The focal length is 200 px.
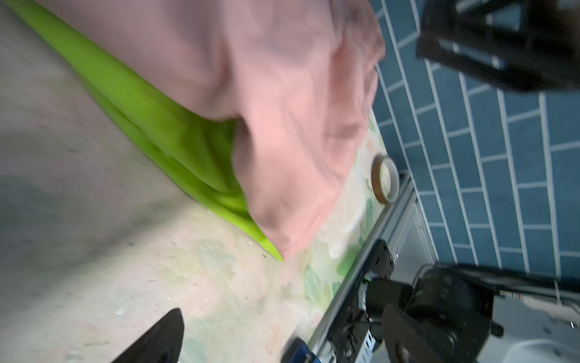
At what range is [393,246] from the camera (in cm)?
42.2

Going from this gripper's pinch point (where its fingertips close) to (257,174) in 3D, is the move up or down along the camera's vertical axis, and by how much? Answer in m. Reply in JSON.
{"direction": "up", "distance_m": 0.063}

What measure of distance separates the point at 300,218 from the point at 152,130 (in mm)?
121

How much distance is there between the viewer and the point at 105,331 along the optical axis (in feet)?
0.469

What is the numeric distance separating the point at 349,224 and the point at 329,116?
8.36 inches

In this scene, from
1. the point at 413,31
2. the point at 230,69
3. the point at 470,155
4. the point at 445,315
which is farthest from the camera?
the point at 470,155

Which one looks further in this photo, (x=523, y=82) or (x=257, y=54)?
(x=523, y=82)

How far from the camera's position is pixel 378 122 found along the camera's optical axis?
486 millimetres

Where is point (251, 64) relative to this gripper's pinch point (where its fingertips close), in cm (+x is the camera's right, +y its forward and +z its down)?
(-1.6, 1.2, -11.5)

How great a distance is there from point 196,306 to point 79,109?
0.550 ft

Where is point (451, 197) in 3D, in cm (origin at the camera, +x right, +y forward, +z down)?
(40.0, 48.2, 0.2)

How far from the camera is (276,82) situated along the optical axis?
11.5 cm

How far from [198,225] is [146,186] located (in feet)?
0.167

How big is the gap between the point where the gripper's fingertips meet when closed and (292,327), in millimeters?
186

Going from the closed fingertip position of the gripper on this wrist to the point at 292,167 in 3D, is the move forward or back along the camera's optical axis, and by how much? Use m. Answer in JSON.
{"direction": "forward", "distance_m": 0.035}

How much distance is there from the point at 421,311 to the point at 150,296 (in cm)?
28.9

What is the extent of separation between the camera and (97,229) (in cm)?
14.4

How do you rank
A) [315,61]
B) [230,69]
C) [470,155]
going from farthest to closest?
[470,155] > [315,61] > [230,69]

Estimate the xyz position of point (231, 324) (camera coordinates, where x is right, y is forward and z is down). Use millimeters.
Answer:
(-51, 202, 118)

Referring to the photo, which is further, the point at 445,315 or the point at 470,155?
the point at 470,155

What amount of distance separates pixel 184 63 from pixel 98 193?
10.7 cm

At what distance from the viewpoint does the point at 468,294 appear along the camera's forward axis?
235 mm

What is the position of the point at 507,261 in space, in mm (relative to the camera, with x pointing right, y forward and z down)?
(539, 486, 143)

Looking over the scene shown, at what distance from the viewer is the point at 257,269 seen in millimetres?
225

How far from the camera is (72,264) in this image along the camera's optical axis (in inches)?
5.32

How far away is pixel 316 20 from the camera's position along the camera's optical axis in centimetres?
16.2

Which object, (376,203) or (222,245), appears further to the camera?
(376,203)
